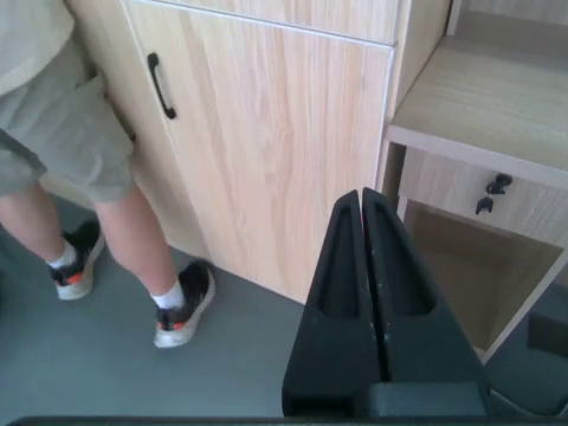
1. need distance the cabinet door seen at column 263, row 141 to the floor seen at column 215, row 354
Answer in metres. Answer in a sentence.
Going straight from the cabinet door seen at column 263, row 141 to the floor seen at column 215, row 354 covers 0.580m.
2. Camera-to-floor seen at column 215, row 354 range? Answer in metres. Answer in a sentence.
From the lens, the floor seen at column 215, row 354 is about 0.979m away.
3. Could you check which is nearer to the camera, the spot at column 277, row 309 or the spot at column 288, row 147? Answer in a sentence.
Comparing how far the spot at column 277, row 309 and the spot at column 288, row 147 are from the camera, the nearer is the spot at column 288, row 147.
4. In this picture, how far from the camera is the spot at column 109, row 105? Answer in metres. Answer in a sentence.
The camera sees the spot at column 109, row 105 at a depth of 0.775m.
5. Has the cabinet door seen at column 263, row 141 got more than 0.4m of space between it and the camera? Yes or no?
yes
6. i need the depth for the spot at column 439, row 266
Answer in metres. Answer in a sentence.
The spot at column 439, row 266 appears at a camera distance of 1.021m.
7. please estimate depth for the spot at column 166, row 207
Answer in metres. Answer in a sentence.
The camera is separated from the spot at column 166, row 207 by 0.986m.
